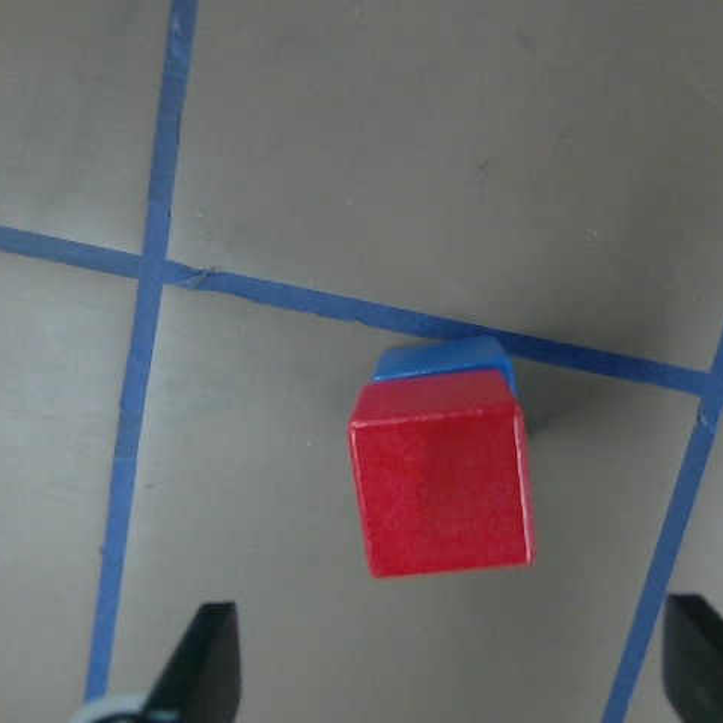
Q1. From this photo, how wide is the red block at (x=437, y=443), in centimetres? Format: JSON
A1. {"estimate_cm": 4.8}

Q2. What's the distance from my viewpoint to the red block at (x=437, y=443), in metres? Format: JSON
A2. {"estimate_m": 0.198}

